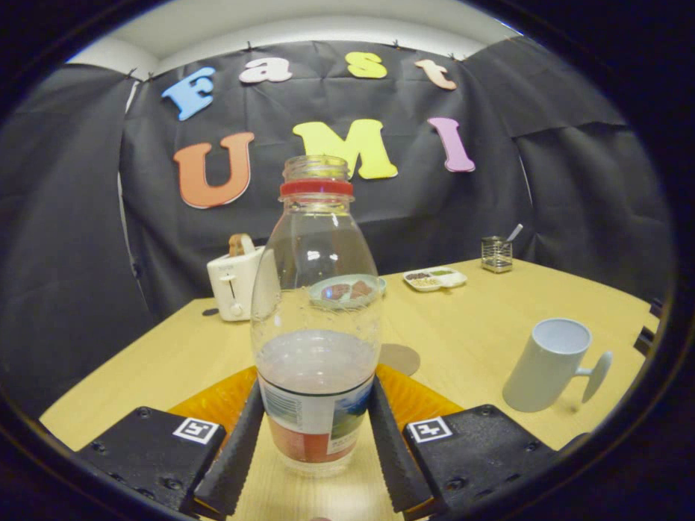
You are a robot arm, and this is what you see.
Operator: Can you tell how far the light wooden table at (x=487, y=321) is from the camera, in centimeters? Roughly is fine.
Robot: 38
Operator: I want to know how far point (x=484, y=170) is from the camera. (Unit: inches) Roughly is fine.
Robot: 36
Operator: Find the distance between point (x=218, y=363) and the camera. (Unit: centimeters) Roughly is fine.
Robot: 33
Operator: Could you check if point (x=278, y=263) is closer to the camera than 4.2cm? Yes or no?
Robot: No
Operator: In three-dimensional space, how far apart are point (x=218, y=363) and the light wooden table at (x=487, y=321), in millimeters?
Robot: 477
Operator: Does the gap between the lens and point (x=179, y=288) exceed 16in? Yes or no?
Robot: Yes
